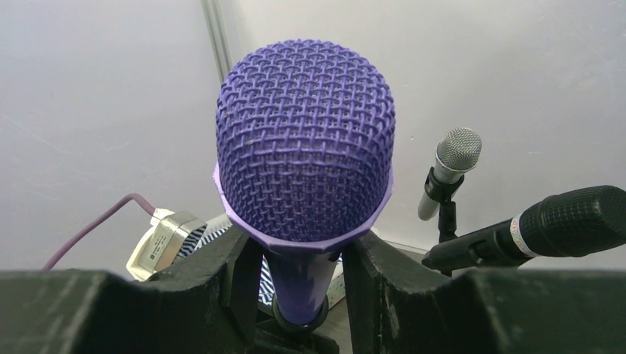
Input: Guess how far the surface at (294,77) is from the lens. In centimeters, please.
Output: 7.6 cm
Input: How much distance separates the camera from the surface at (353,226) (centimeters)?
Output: 8.6 cm
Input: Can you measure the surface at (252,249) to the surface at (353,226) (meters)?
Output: 0.039 m
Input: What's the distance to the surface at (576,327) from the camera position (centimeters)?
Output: 3.0 cm
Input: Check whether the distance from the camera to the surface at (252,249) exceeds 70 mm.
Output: Yes
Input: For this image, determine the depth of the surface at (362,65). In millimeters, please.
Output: 79 mm
